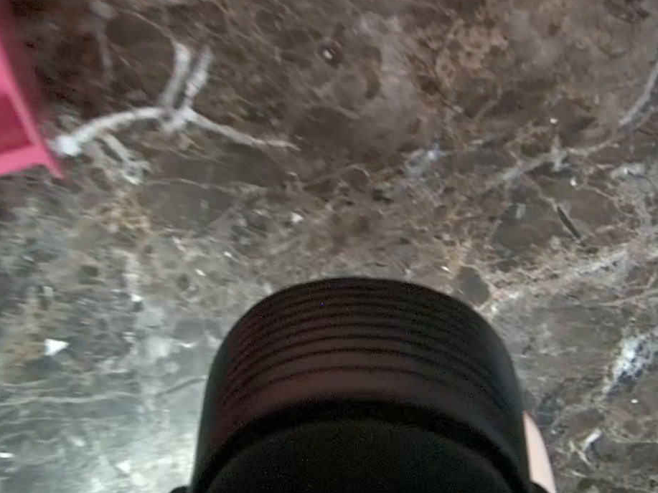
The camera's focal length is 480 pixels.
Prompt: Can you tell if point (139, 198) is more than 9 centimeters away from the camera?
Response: Yes

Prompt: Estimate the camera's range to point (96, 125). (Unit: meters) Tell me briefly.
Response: Point (96, 125) appears at a camera distance of 0.191 meters.

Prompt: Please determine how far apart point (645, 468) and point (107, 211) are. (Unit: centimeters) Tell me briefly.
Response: Going straight from point (645, 468) to point (107, 211) covers 26.1 centimeters.

